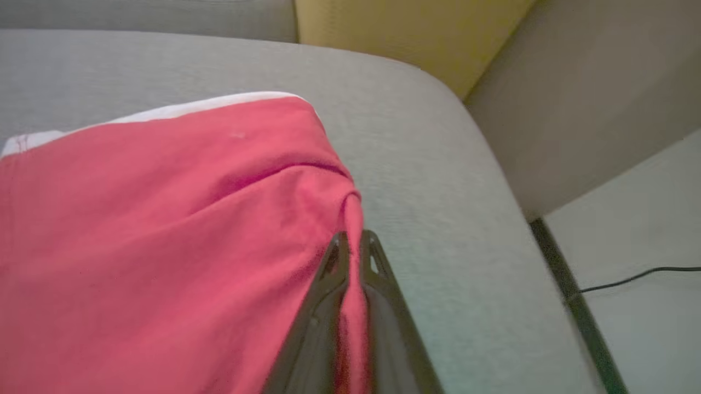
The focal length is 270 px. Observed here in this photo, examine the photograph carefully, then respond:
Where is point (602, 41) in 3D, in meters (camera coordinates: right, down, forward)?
(0.315, -0.222, 0.320)

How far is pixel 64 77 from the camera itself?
19.0 cm

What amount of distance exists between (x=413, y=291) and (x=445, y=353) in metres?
0.040

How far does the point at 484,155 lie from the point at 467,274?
13.4cm

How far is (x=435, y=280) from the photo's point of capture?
0.181m

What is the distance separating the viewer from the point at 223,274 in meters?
0.128

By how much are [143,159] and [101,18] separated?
1.044ft

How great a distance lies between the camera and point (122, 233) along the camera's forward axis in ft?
0.427

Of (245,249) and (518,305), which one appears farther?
(518,305)

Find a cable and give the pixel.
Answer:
(635,277)

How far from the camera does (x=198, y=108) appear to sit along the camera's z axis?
18.2cm

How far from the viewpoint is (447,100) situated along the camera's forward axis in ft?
1.001

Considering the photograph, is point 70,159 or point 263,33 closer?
point 70,159

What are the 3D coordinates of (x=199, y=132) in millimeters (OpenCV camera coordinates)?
(-92, -52, 162)

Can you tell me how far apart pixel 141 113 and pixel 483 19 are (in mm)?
407

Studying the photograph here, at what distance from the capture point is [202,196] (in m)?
0.142

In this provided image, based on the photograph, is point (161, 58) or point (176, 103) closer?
point (176, 103)

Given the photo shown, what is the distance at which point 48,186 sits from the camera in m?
0.133
